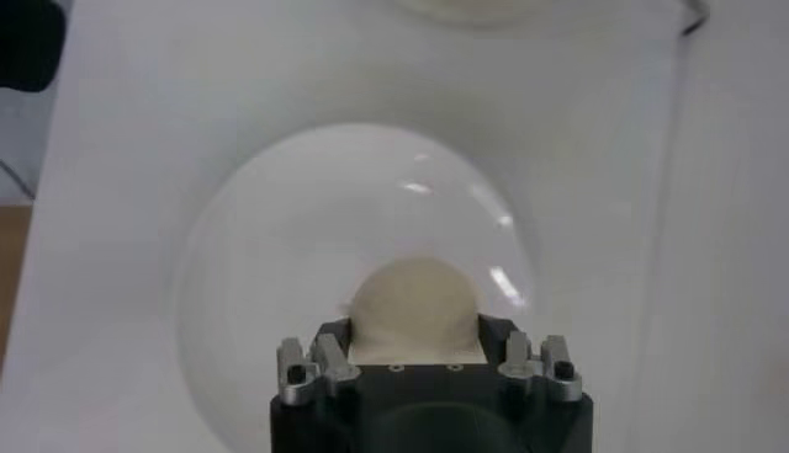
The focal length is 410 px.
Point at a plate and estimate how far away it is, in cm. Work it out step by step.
Position in the image: (248, 260)
Edge pixels: (180, 341), (492, 191)
Span in the image = √((492 − 180)² + (341 − 191)²) = 346 px
Physical span ≈ 29.2 cm
Distance = focal length × physical span / span in the image = 410 × 29.2 / 346 = 34.6 cm
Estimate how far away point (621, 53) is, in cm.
44.6
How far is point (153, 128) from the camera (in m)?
0.324
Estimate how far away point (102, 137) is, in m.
0.314
